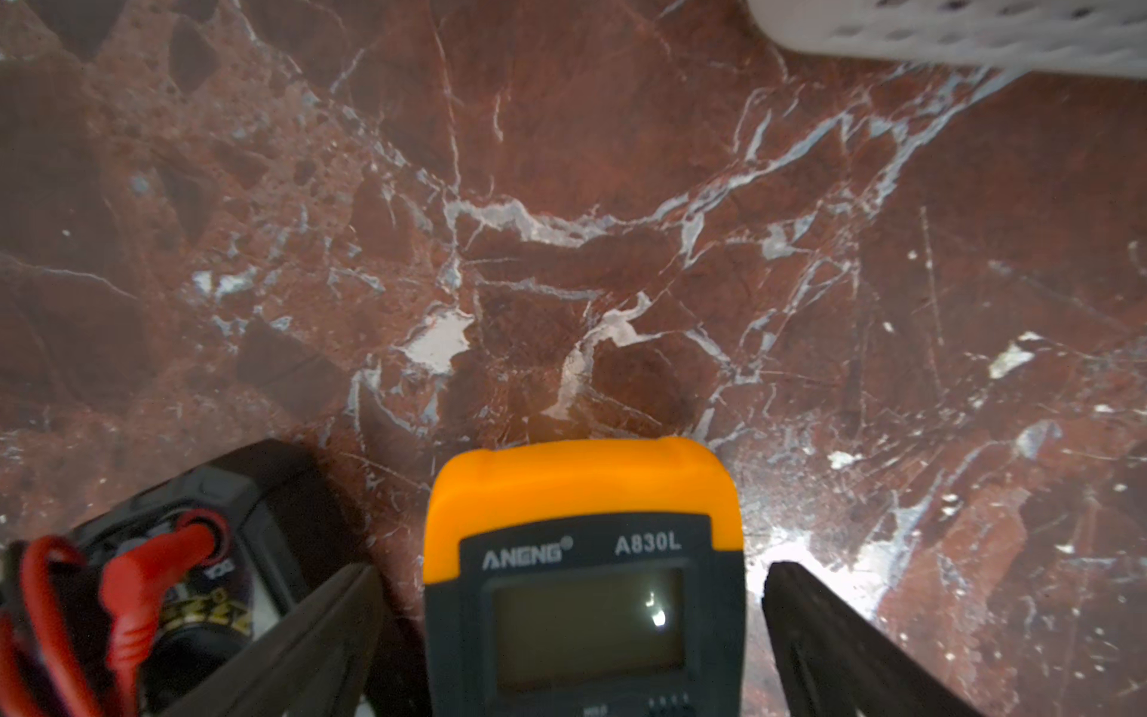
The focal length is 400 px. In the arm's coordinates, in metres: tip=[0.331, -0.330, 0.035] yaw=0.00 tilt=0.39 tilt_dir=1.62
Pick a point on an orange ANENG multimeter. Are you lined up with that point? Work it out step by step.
Orange ANENG multimeter: pixel (584, 558)
Where the gripper would land: (570, 583)
Gap right in the image ~ 0.003 m
Gap up in the image ~ 0.012 m
Image right, in the arm's axes = (cos(yaw), sin(yaw)) = (cos(0.00), sin(0.00)) = (1.000, 0.000)
Image up, in the arm's axes = (-sin(yaw), cos(yaw)) = (0.000, 1.000)
Move = gap right * image right + gap up * image up = 0.003 * (1.000, 0.000) + 0.012 * (0.000, 1.000) = (0.003, 0.012) m
Goal = tip + move = (0.331, -0.330) + (0.003, 0.012) = (0.334, -0.318) m
Distance to move = sqrt(0.003**2 + 0.012**2) = 0.012 m
Lined up (within 0.02 m)? 0.012 < 0.02, so yes
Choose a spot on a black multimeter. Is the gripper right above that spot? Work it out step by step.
Black multimeter: pixel (260, 478)
Where the gripper would land: (570, 583)
Gap right in the image ~ -0.074 m
Gap up in the image ~ 0.023 m
Image right, in the arm's axes = (cos(yaw), sin(yaw)) = (cos(0.00), sin(0.00)) = (1.000, 0.000)
Image up, in the arm's axes = (-sin(yaw), cos(yaw)) = (0.000, 1.000)
Move = gap right * image right + gap up * image up = -0.074 * (1.000, 0.000) + 0.023 * (0.000, 1.000) = (-0.074, 0.023) m
Goal = tip + move = (0.331, -0.330) + (-0.074, 0.023) = (0.257, -0.307) m
Distance to move = sqrt((-0.074)**2 + 0.023**2) = 0.077 m
Lined up (within 0.02 m)? 0.077 >= 0.02, so no
